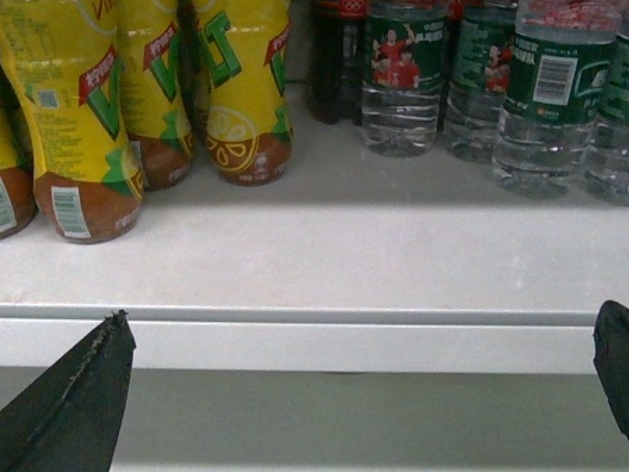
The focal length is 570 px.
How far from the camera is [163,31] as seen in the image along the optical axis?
0.369 m

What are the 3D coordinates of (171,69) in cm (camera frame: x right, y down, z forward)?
(-10.0, -11.7, 39.0)

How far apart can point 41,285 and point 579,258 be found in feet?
1.086

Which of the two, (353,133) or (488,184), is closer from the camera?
(488,184)

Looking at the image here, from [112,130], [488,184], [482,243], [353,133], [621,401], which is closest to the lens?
[621,401]

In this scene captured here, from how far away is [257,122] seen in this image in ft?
1.327

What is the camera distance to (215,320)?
1.063 ft

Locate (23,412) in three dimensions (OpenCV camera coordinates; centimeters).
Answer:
(-3.8, 2.3, 7.5)

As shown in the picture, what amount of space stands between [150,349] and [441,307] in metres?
0.165

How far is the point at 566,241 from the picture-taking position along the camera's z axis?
37.7cm

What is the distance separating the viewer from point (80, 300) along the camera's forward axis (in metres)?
0.322

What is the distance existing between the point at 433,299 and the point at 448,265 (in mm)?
37

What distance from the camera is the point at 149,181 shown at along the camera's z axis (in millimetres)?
418

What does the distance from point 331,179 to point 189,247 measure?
0.440ft

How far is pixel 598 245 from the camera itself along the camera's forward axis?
1.226ft

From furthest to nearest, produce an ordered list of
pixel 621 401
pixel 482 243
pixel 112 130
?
pixel 482 243, pixel 112 130, pixel 621 401

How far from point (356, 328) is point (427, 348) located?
0.138 ft

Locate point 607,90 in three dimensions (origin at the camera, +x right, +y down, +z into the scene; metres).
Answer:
(0.202, -0.101, 0.387)

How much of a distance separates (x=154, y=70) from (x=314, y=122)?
194 mm

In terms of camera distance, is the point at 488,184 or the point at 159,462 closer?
the point at 488,184

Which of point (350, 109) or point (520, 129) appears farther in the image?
point (350, 109)

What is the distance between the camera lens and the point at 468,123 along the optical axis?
458 mm

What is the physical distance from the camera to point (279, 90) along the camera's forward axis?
40.7 centimetres
